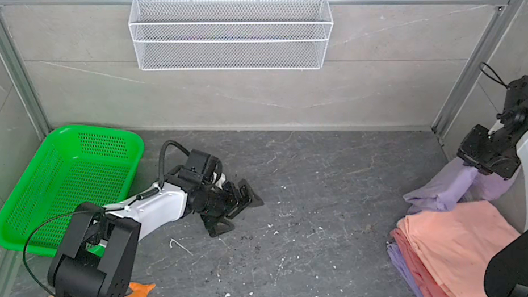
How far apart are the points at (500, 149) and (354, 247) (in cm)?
39.4
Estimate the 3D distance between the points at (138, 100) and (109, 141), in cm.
15.4
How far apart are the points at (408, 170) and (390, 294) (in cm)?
38.2
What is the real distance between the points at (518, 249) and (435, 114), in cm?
81.0
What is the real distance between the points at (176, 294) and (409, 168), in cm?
71.3
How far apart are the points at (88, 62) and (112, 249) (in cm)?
69.8
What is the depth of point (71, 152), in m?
1.147
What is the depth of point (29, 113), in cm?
117.2
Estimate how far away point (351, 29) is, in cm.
101.4
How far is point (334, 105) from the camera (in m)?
1.202
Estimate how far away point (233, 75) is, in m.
1.119
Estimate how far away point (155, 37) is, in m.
0.898
